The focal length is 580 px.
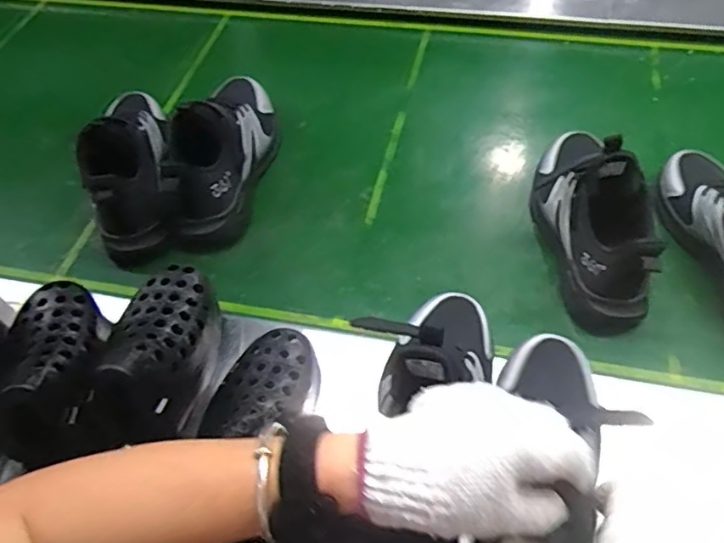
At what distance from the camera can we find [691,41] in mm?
797

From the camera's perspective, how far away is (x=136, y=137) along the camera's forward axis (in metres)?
0.667

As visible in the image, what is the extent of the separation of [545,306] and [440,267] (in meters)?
0.119

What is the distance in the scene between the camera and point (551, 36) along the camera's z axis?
0.829 m

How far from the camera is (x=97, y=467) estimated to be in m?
0.327

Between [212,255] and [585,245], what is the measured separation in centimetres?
39.6

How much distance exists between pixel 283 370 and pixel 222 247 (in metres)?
0.216

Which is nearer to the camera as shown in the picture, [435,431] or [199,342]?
[435,431]

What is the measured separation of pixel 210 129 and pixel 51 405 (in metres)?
0.316

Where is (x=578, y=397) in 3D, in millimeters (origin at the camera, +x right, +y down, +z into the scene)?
(163, 95, 427)

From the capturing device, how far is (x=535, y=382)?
1.459 feet

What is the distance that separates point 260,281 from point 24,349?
0.232 metres

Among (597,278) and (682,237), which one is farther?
(682,237)

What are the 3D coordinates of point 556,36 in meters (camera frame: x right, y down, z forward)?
(0.283, -0.341, 0.829)

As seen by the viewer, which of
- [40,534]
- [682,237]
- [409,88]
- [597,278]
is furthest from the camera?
[409,88]

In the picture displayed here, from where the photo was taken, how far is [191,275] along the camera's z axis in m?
0.528

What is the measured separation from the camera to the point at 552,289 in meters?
0.602

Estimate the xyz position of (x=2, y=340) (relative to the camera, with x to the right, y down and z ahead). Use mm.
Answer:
(-317, 61, 521)

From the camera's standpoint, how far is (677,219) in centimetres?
61.0

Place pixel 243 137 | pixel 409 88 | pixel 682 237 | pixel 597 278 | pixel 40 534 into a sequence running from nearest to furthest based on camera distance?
1. pixel 40 534
2. pixel 597 278
3. pixel 682 237
4. pixel 243 137
5. pixel 409 88

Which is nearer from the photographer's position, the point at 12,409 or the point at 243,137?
the point at 12,409

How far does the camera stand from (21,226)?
715mm

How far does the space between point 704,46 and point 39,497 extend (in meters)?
0.917
